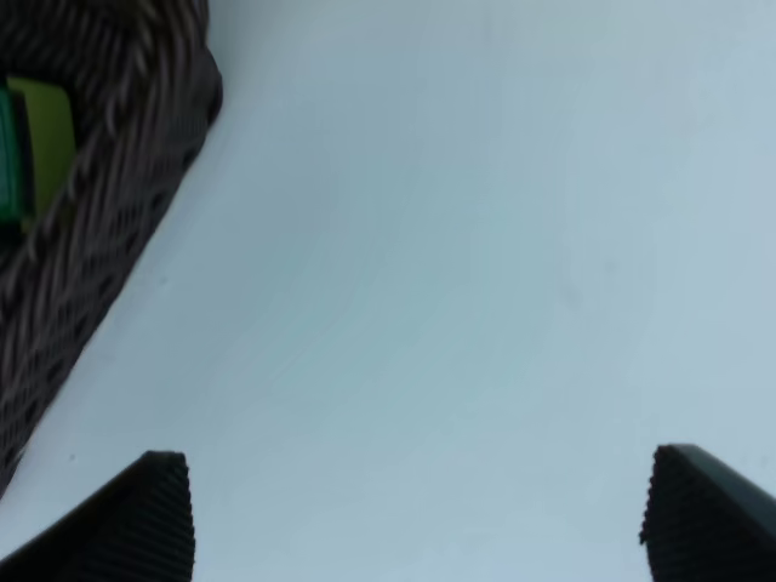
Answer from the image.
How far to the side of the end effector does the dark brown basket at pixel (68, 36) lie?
4.7 inches left.

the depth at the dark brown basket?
10.6 inches.

